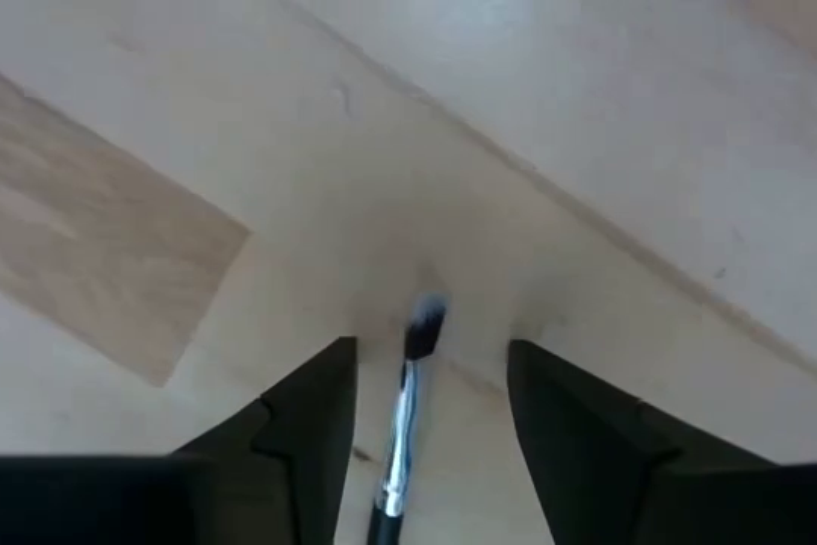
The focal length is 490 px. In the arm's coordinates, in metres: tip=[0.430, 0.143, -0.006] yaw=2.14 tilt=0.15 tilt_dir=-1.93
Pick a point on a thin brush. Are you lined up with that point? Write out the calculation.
Thin brush: pixel (410, 389)
Going straight down, the gripper lands at: (434, 356)
Error right in the picture ≈ -0.005 m
Error up in the picture ≈ -0.009 m
Picture right, in the arm's axes = (cos(yaw), sin(yaw)) = (cos(2.14), sin(2.14)) = (-0.539, 0.842)
Picture up, in the arm's axes = (-sin(yaw), cos(yaw)) = (-0.842, -0.539)
Move = error right × picture right + error up × picture up = -0.005 × (-0.539, 0.842) + (-0.009) × (-0.842, -0.539) = (0.010, 0.001) m
New position = tip + move = (0.430, 0.143) + (0.010, 0.001) = (0.440, 0.144) m
Distance to move = √(0.010² + 0.001²) = 0.010 m
Lined up (within 0.02 m)? 0.010 < 0.02, so yes
